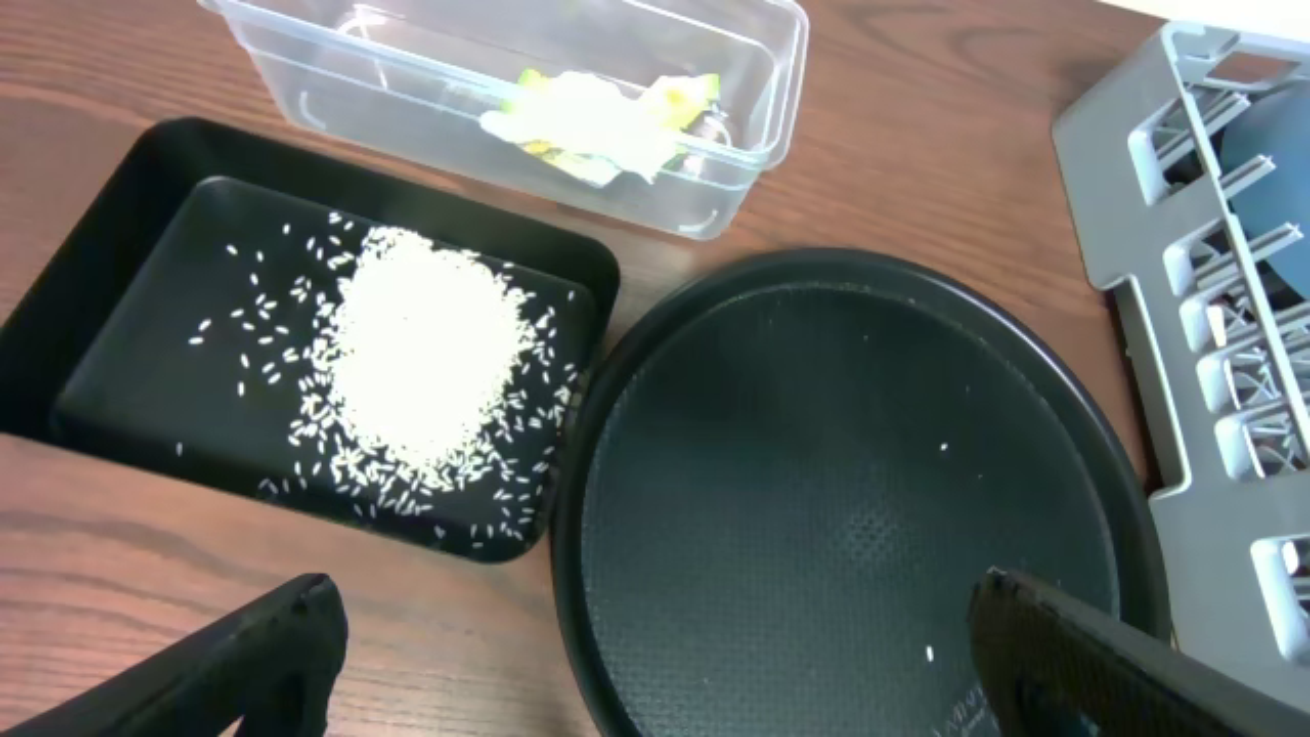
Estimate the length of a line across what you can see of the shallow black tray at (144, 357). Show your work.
True span: about 19.0 cm
Opposite edges: (257, 499), (347, 167)
Span in pixels = sqrt((347 - 257)^2 + (499 - 167)^2) = 344 px
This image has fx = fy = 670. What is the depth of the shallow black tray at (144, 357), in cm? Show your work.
Distance from the camera = focal length * true span / span in pixels = 670 * 19.0 / 344 = 37.0 cm
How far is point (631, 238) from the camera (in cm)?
43.8
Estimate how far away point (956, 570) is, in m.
0.393
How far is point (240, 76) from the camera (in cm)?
42.8
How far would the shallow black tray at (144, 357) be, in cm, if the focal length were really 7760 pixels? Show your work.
Distance from the camera = focal length * true span / span in pixels = 7760 * 19.0 / 344 = 428.6 cm
